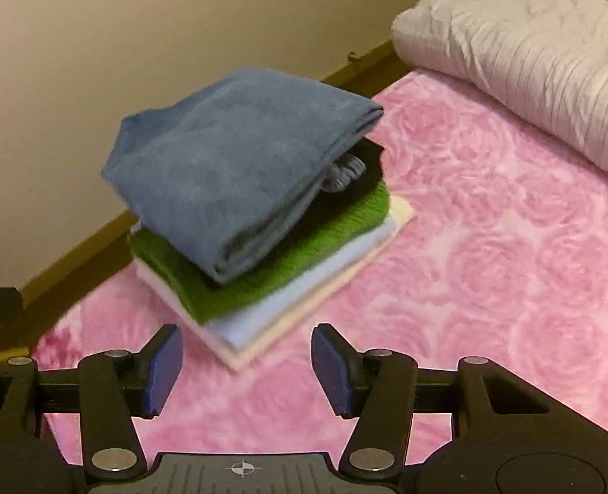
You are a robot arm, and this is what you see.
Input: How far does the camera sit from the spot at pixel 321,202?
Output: 410 millimetres
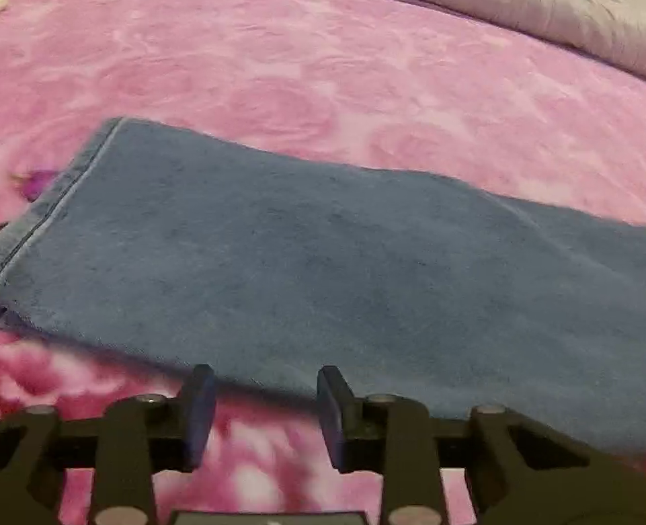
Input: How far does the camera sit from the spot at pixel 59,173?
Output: 249 millimetres
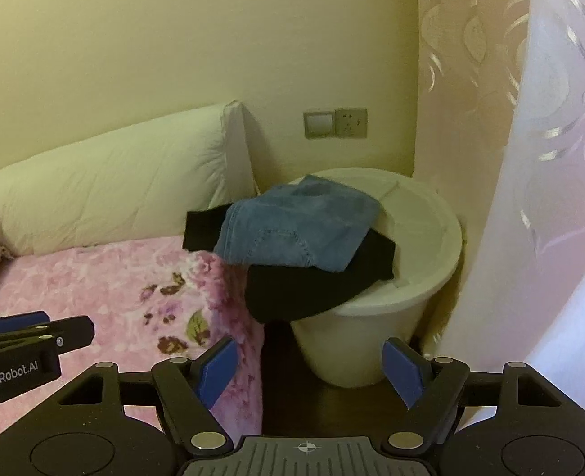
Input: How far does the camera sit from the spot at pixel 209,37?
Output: 695 millimetres
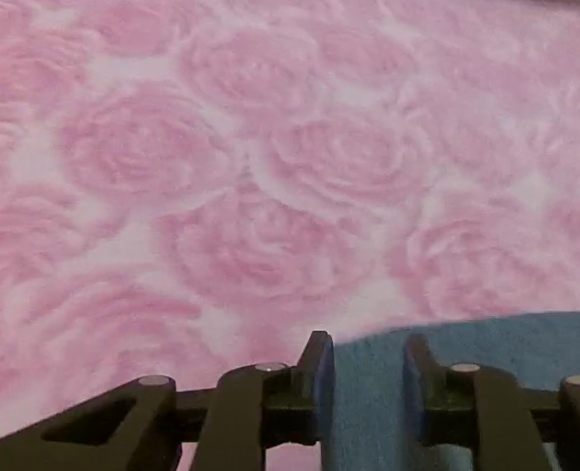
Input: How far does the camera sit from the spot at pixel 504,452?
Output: 67 millimetres
